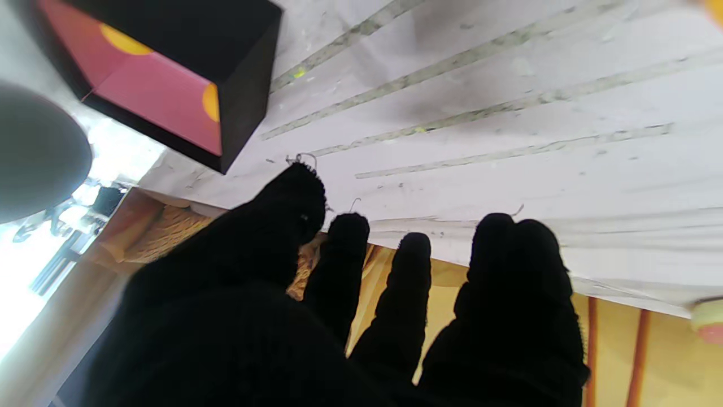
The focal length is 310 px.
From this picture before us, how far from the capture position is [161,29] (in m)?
0.162

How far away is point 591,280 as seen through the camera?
1.227 feet

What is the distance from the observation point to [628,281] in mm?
345

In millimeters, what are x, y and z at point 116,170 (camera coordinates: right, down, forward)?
(-542, -79, 681)

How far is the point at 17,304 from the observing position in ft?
9.229

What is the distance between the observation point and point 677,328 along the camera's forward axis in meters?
0.394

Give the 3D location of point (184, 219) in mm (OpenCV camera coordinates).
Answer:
(-505, 37, 889)

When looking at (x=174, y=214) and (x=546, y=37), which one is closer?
(x=546, y=37)

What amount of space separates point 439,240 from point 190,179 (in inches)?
17.67

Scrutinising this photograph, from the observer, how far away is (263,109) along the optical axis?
0.282m

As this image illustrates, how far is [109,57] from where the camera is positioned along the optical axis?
0.812 ft

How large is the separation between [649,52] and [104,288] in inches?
43.32

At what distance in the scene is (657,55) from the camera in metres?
0.150

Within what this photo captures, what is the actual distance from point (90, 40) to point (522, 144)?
32.5 cm

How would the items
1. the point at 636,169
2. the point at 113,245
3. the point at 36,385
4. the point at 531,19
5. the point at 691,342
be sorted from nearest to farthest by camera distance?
the point at 531,19, the point at 636,169, the point at 691,342, the point at 36,385, the point at 113,245

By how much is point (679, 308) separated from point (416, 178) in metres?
0.358

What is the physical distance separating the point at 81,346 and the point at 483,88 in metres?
1.018

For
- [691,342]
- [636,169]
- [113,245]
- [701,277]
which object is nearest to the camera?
[636,169]

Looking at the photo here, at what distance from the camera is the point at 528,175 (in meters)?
0.255

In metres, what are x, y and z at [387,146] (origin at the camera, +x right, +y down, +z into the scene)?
(0.026, -0.055, 0.285)

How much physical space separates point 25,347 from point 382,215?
102.9cm

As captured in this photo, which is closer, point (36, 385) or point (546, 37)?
point (546, 37)

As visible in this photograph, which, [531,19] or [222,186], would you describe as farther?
[222,186]
